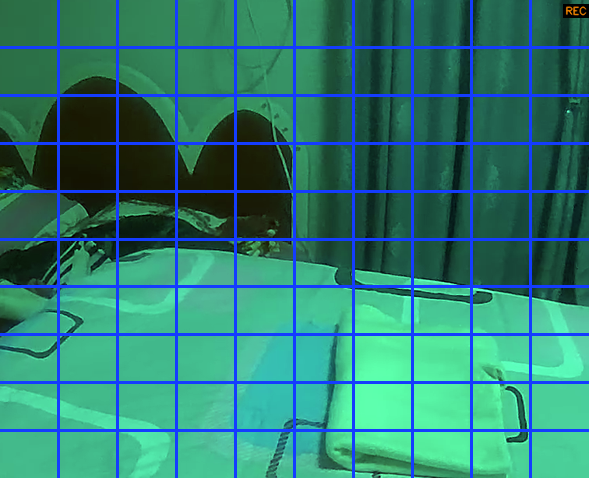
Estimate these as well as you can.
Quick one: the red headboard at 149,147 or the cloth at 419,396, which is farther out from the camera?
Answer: the red headboard
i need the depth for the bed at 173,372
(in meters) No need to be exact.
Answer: approximately 0.7 metres
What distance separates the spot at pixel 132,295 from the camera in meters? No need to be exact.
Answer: approximately 0.8 metres
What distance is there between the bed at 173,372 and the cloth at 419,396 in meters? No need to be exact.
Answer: approximately 0.3 metres
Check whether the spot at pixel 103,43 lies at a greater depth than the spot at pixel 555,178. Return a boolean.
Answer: true
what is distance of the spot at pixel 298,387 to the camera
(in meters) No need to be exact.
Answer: approximately 0.7 metres
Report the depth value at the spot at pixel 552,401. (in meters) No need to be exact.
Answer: approximately 0.6 metres
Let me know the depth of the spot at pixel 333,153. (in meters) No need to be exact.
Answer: approximately 1.8 metres
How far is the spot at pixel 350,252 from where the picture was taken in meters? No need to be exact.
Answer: approximately 1.8 metres
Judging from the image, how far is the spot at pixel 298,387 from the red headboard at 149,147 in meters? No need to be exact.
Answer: approximately 1.4 metres
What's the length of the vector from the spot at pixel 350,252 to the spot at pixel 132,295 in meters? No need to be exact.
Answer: approximately 1.0 metres
